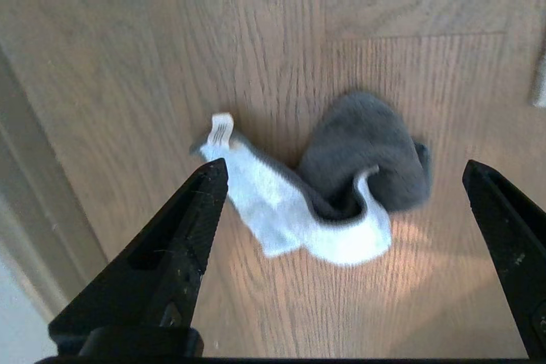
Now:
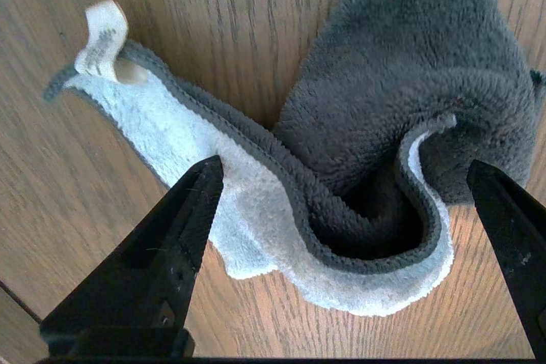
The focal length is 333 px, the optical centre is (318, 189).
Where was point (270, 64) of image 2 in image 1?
[294, 138]
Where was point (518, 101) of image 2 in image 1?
[409, 159]
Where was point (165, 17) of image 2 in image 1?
[245, 116]
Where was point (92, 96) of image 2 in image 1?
[201, 152]
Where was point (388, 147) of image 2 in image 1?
[349, 179]
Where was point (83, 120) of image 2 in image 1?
[192, 163]
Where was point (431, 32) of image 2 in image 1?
[370, 128]
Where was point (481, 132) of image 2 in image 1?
[394, 173]
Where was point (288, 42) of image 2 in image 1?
[304, 128]
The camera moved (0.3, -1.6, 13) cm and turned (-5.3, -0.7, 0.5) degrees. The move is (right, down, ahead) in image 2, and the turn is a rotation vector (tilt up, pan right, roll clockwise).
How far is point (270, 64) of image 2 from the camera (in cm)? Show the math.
Match in image 1: (294, 138)
Lens distortion: small
With the camera's turn undone = (294, 138) rotated by (5.3, 0.7, -0.5) degrees = (297, 106)
Parallax in y = 106 - 64 = 42 px
Pixels from centre = 106 - 189 = -83 px
Depth = (focal length · move down - pixels from centre · move ahead) / parallax = (333 · (-1.6) - (-83) · 13) / 42 = (-532.8 - (-1079)) / 42 = 546.2 / 42 = 13.0 cm
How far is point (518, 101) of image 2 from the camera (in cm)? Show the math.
Match in image 1: (409, 159)
Lens distortion: small
With the camera's turn undone = (409, 159) rotated by (5.3, 0.7, -0.5) degrees = (414, 127)
Parallax in x = 414 - 518 = -104 px
Pixels from centre = 414 - 318 = 96 px
Depth = (focal length · move right - pixels from centre · move ahead) / parallax = (333 · 0.3 - 96 · 13) / (-104) = (99.9 - 1248) / (-104) = -1148.1 / (-104) = 11.0 cm
